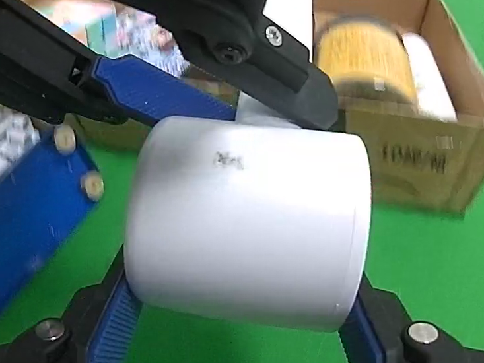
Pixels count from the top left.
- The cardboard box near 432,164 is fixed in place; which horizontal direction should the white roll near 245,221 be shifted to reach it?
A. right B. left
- A.
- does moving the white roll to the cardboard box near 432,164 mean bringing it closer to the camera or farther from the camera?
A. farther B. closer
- A.
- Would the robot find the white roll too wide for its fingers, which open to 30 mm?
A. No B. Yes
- B.
